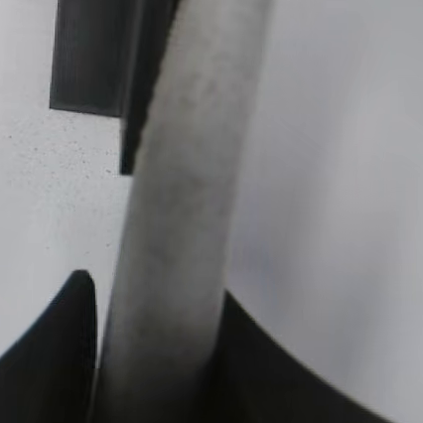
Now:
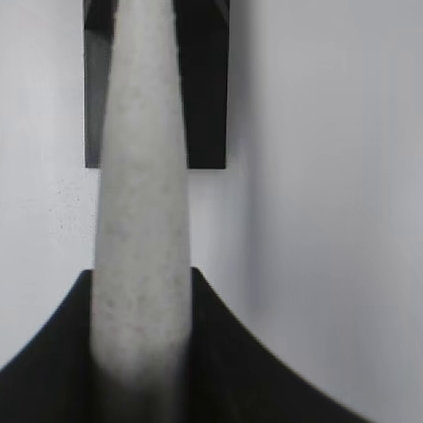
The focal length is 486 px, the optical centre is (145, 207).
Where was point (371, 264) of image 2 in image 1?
[380, 264]
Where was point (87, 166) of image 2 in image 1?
[52, 107]
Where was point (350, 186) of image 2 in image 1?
[377, 171]
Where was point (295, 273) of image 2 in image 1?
[292, 266]
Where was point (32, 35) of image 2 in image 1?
out of view
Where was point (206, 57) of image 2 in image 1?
out of view
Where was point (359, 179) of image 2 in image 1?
[390, 164]
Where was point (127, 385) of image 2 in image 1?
moved
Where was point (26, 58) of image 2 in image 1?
out of view
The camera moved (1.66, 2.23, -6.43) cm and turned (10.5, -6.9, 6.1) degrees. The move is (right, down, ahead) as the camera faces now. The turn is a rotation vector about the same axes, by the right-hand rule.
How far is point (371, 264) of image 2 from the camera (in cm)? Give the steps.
Same point in image 1: (380, 264)
Lens distortion: small
With the camera's turn undone = (380, 264) rotated by (-10.5, 6.9, -6.1) degrees = (478, 333)
Parallax in x = 478 - 371 = 107 px
Pixels from centre = 478 - 145 = 333 px
Depth = (focal length * move right - pixels from centre * move ahead) / parallax = (486 * 1.66 - 333 * (-6.43)) / 107 = (806.76 - (-2141.19)) / 107 = 2947.95 / 107 = 27.6 cm
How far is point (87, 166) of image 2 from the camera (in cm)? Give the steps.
Same point in image 1: (52, 107)
Lens distortion: small
With the camera's turn undone = (52, 107) rotated by (-10.5, 6.9, -6.1) degrees = (108, 205)
Parallax in y = 205 - 166 = 39 px
Pixels from centre = 205 - 207 = -2 px
Depth = (focal length * move down - pixels from centre * move ahead) / parallax = (486 * 2.23 - (-2) * (-6.43)) / 39 = (1083.78 - 12.86) / 39 = 1070.92 / 39 = 27.5 cm
